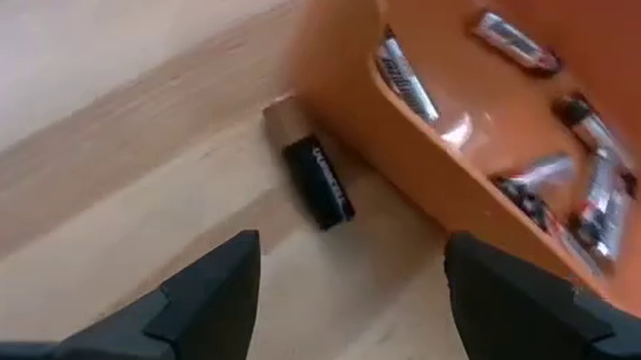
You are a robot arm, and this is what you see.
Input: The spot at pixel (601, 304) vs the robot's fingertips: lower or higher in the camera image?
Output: Lower.
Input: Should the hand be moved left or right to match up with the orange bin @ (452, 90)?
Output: Right.
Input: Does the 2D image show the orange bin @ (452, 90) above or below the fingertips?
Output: Above.
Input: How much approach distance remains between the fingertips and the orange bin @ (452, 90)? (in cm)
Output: Around 11.1 centimeters.
